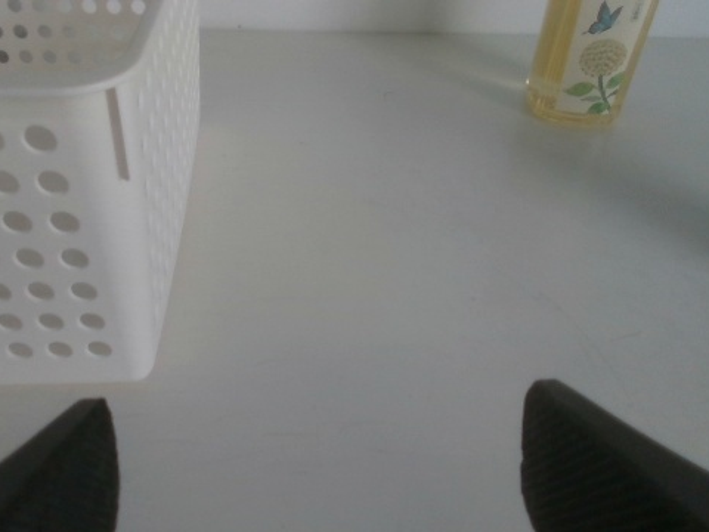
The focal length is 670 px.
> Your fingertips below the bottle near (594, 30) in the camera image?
Yes.
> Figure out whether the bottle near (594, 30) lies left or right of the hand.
Should be right.
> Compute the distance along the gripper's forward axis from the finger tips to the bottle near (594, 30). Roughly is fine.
Around 13 in forward.
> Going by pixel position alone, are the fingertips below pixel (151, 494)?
No.
